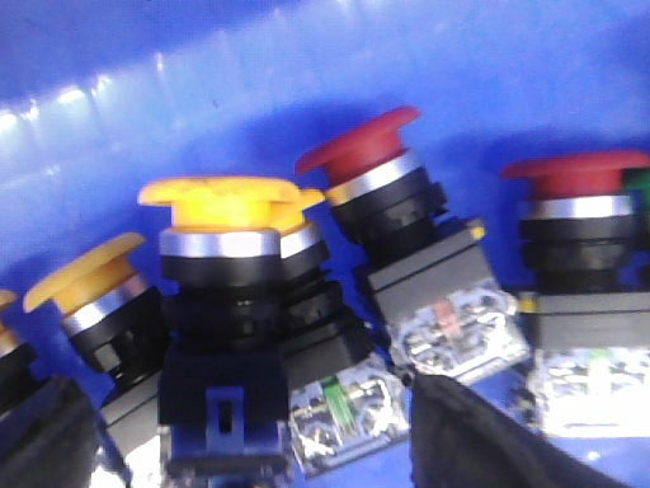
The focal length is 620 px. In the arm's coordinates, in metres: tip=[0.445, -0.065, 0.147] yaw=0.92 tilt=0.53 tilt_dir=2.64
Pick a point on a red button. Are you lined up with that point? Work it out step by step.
Red button: pixel (366, 146)
Spot straight below the gripper: (245, 452)
Error right in the image ≈ 0.027 m
Error up in the image ≈ 0.072 m
Image right, in the arm's axes = (cos(yaw), sin(yaw)) = (cos(0.92), sin(0.92)) = (0.606, 0.796)
Image up, in the arm's axes = (-sin(yaw), cos(yaw)) = (-0.796, 0.606)
Move = error right · image right + error up · image up = 0.027 · (0.606, 0.796) + 0.072 · (-0.796, 0.606) = (-0.041, 0.065) m
Target = tip + move = (0.445, -0.065) + (-0.041, 0.065) = (0.404, 0.000) m
Distance to move = √((-0.041)² + 0.065²) = 0.077 m
Lined up (within 0.02 m)? 0.077 ≥ 0.02, so no
